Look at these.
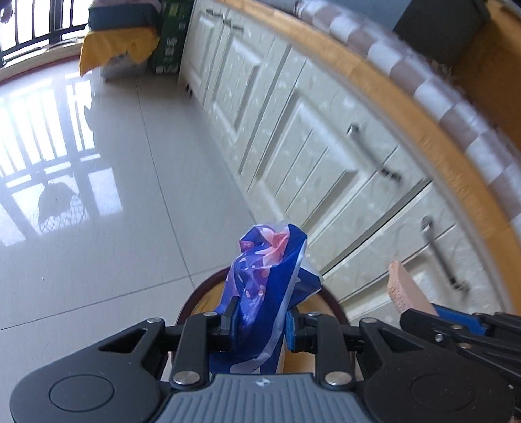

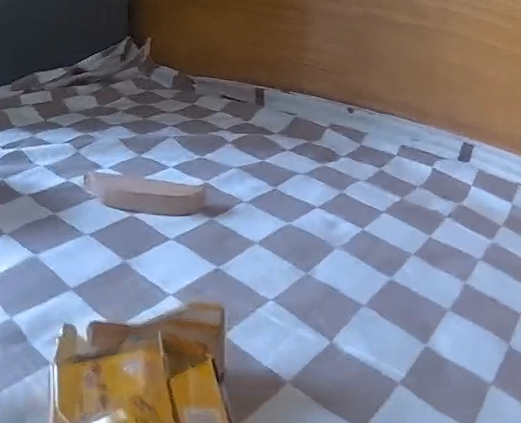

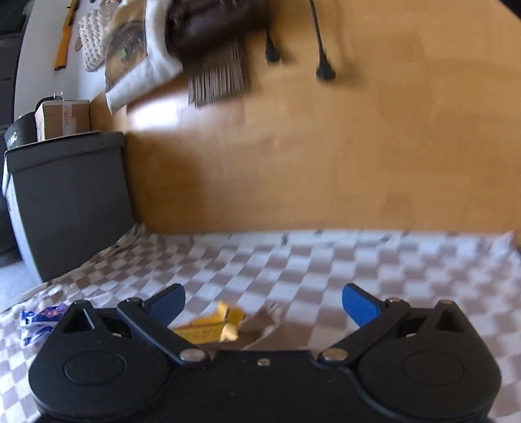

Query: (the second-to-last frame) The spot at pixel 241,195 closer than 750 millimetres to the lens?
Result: yes
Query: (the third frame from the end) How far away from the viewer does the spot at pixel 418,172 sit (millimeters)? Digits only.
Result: 273
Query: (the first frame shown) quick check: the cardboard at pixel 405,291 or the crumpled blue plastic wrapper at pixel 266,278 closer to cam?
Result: crumpled blue plastic wrapper
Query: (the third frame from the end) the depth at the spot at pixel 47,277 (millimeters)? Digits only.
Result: 442
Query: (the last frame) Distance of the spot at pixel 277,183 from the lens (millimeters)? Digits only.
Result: 462
